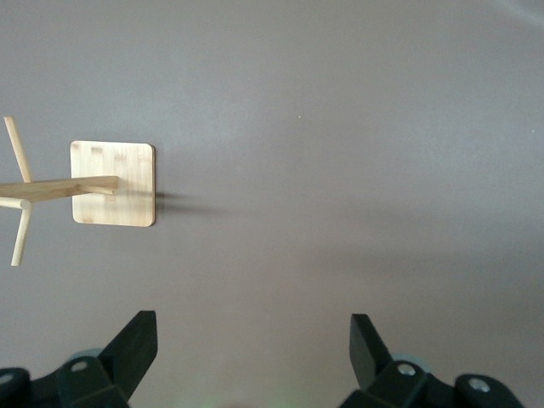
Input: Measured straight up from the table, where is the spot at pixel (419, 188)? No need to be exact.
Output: 0 mm
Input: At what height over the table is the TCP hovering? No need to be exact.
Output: 483 mm
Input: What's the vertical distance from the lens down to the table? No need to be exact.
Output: 636 mm
